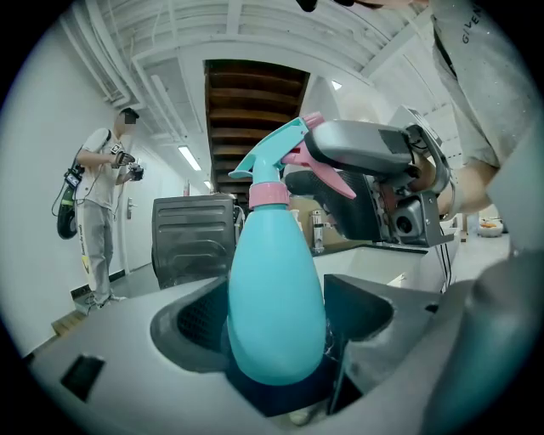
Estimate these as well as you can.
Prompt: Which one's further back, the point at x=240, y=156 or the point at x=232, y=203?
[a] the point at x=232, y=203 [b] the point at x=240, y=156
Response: b

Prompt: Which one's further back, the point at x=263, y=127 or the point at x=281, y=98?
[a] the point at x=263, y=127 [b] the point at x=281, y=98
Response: a

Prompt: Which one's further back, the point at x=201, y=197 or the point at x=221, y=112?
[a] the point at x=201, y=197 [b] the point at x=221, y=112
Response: b

